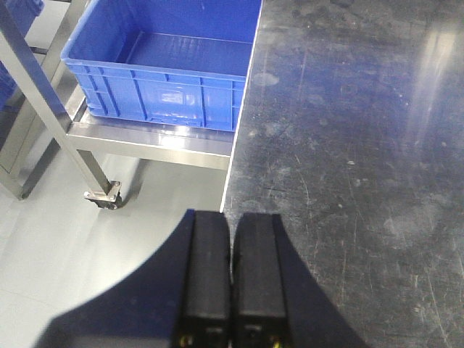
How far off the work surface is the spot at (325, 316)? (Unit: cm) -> approximately 16 centimeters
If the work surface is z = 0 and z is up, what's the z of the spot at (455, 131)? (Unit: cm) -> approximately 0 centimeters
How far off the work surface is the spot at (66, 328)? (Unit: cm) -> approximately 18 centimeters
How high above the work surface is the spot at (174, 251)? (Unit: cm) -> approximately 15 centimeters
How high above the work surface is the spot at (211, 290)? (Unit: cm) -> approximately 16 centimeters
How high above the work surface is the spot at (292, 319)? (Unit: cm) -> approximately 17 centimeters
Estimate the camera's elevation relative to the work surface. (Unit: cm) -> approximately 25 centimeters
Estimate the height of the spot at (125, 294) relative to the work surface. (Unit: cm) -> approximately 17 centimeters
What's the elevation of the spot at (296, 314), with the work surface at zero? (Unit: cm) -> approximately 16 centimeters
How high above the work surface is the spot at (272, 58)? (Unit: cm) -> approximately 0 centimeters
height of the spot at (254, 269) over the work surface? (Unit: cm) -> approximately 15 centimeters
